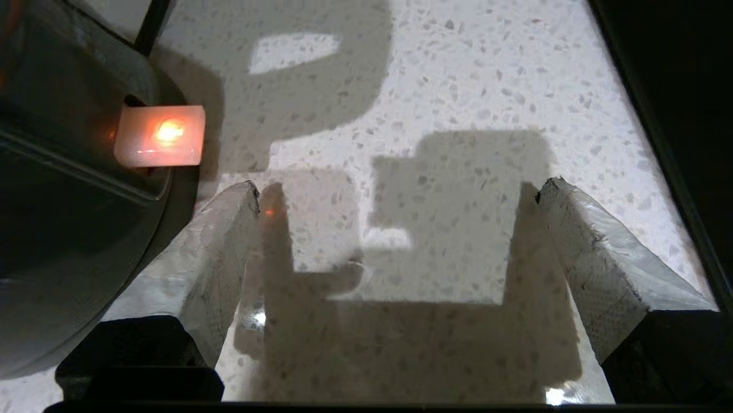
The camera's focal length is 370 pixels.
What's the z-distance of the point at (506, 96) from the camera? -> About 14.1 centimeters from the camera.
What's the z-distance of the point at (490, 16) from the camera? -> About 15.2 centimeters from the camera.
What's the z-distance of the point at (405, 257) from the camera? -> About 12.7 centimeters from the camera.
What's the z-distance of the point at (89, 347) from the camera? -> About 6.7 centimeters from the camera.
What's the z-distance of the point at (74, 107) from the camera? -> About 8.6 centimeters from the camera.
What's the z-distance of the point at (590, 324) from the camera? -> About 9.2 centimeters from the camera.
